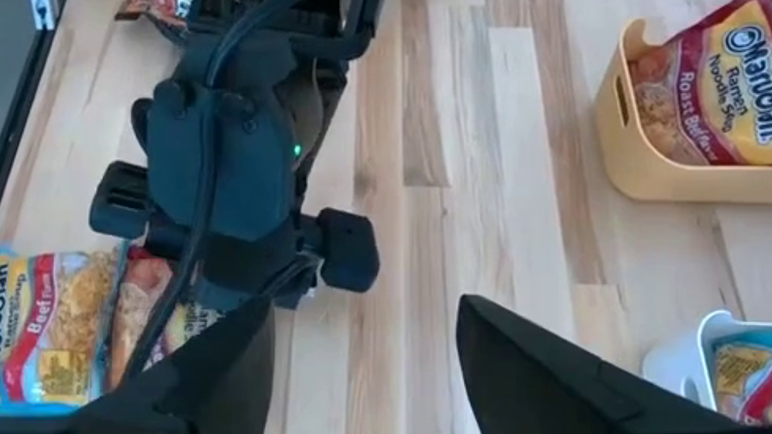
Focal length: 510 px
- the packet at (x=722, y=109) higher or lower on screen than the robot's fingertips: higher
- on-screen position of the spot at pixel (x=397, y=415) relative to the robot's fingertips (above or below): below
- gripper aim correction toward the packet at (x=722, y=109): right: 28.9 cm, then up: 0.8 cm
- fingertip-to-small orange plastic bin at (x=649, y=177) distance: 37.5 cm
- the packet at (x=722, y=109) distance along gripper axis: 29.0 cm
